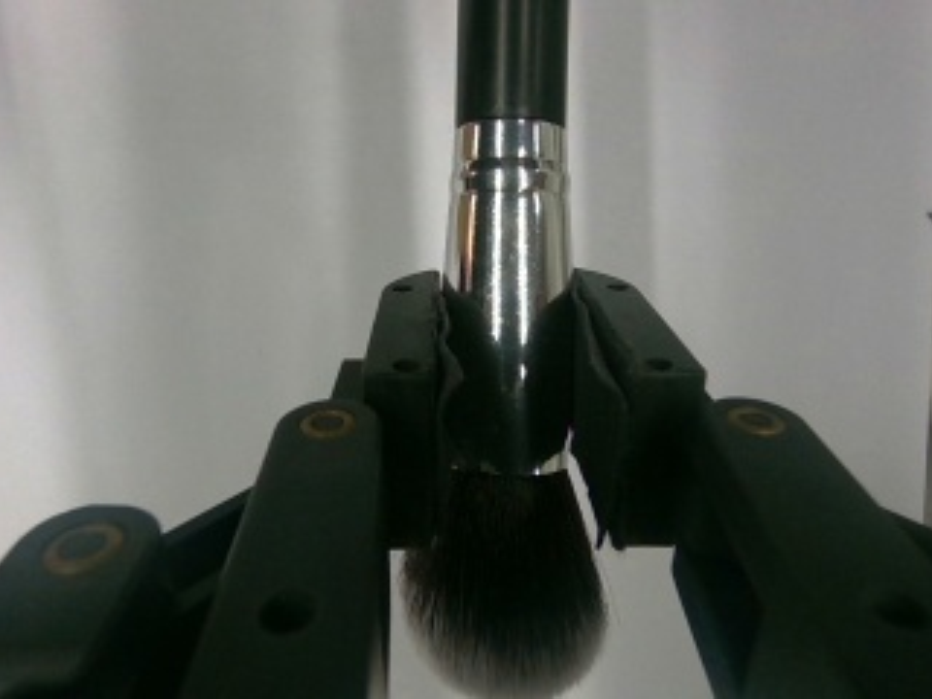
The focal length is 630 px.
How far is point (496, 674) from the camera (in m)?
0.082
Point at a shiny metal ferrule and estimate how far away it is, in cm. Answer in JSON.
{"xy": [508, 249], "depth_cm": 8.9}
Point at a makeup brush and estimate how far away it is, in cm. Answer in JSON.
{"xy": [499, 586], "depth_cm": 8.7}
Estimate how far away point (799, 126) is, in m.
0.174
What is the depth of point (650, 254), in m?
0.177
